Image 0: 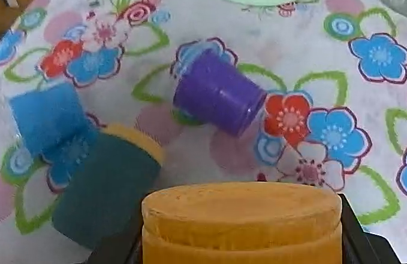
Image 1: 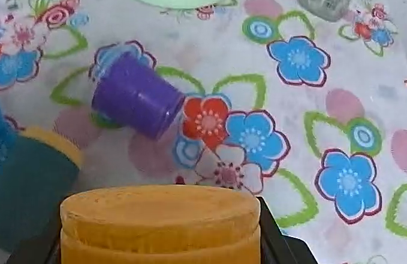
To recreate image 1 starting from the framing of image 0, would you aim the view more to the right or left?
Right
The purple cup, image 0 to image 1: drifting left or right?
Left
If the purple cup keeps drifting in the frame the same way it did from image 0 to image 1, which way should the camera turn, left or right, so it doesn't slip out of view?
Left
